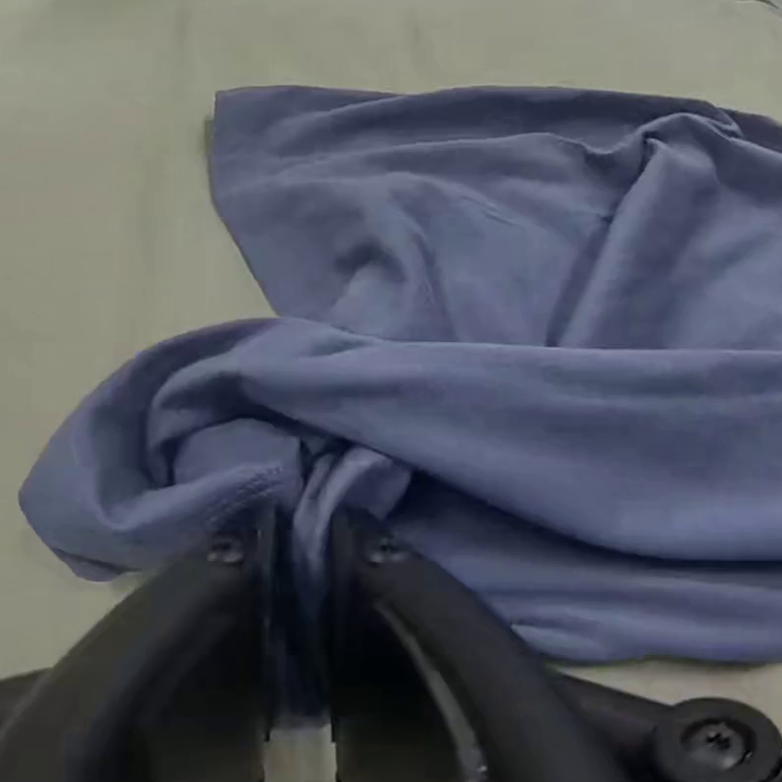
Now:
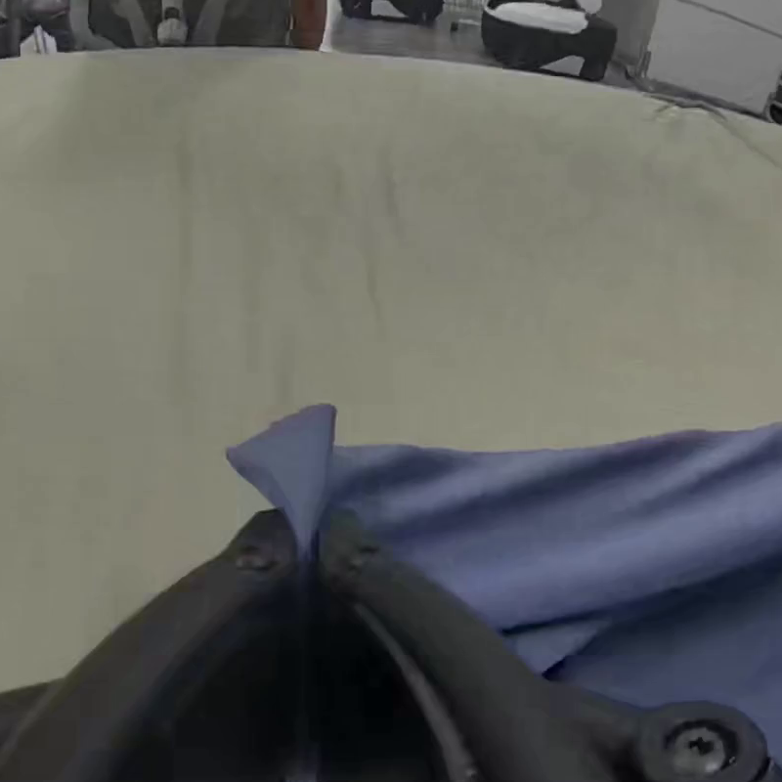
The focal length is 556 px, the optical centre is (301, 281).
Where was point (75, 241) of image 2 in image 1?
[47, 105]
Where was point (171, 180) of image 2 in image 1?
[161, 45]
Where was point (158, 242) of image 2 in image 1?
[137, 96]
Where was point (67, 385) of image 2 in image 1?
[6, 235]
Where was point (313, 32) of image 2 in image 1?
out of view
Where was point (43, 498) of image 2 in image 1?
out of view
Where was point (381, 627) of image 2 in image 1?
on the gripper
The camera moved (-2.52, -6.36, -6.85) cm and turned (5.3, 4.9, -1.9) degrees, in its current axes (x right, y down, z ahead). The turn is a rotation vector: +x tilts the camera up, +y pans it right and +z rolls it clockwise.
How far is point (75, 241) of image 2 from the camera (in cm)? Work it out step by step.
In image 1: (47, 105)
Lens distortion: too large to triangulate
Estimated depth ≈ 40.2 cm
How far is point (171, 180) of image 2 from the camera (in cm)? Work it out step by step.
In image 1: (161, 45)
Lens distortion: too large to triangulate
Estimated depth ≈ 48.2 cm
